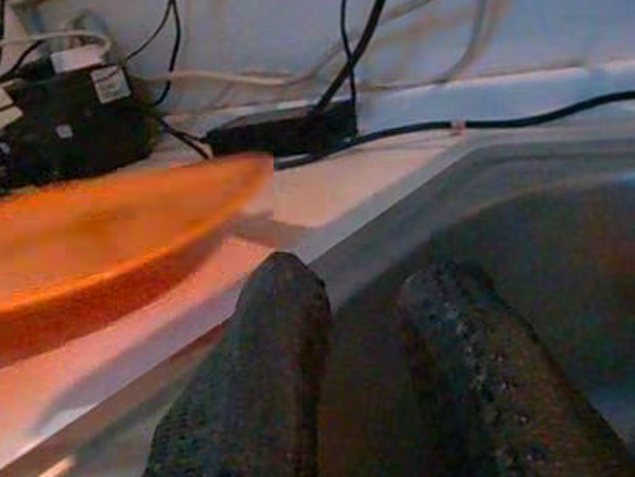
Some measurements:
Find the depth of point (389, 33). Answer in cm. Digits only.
52.0
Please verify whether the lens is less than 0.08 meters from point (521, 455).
yes
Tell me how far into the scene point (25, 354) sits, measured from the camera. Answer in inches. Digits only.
12.0
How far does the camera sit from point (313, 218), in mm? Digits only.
411
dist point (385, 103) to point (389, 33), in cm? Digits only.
5.8
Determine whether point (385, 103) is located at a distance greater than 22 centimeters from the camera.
yes
